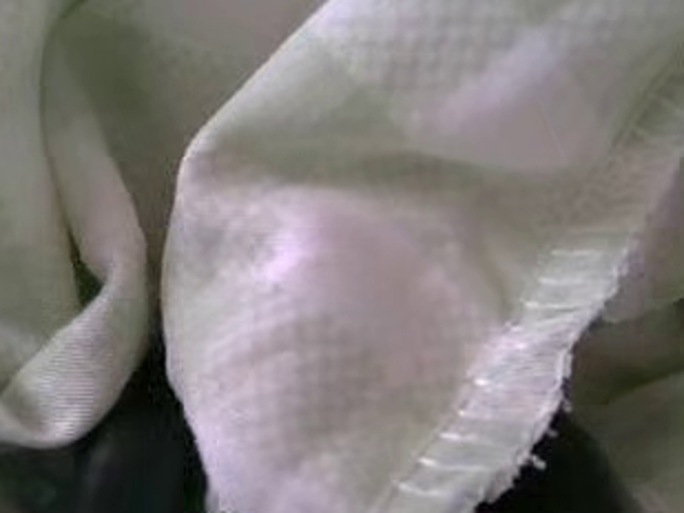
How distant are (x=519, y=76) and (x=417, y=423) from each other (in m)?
0.025

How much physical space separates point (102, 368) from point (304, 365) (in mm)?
18

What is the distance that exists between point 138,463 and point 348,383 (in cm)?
1.7

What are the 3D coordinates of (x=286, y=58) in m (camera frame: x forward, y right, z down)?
(0.064, -0.004, -0.014)

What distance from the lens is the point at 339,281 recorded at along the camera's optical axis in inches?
2.47

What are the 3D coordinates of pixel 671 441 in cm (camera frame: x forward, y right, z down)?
(8.8, 3.1, 1.8)

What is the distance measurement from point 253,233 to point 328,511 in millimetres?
20

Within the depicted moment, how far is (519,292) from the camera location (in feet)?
0.221

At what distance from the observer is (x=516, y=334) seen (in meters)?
0.066

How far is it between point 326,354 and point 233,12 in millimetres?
31

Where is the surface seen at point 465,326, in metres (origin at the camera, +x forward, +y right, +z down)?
(0.065, 0.009, 0.005)

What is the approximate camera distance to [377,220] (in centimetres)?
6.5

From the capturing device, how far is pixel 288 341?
61 mm

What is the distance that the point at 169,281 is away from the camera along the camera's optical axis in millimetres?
67

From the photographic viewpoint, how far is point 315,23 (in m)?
0.064

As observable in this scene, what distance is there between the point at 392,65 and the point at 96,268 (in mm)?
29

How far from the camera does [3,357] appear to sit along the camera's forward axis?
0.072 metres

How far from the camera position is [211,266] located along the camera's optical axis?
65mm
